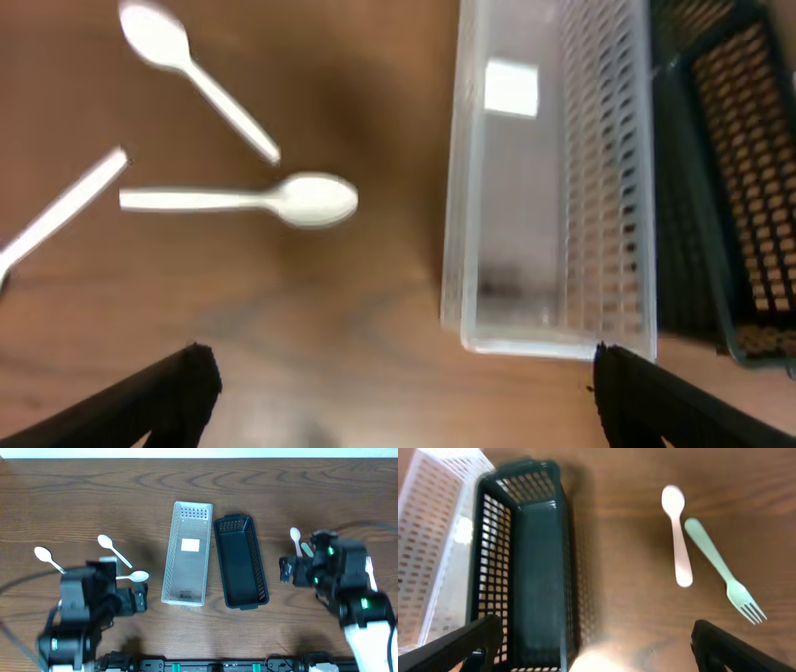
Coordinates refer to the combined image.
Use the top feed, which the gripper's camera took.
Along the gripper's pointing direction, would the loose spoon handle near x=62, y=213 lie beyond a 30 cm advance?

No.

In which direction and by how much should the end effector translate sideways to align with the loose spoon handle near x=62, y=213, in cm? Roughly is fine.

Left: 23 cm.

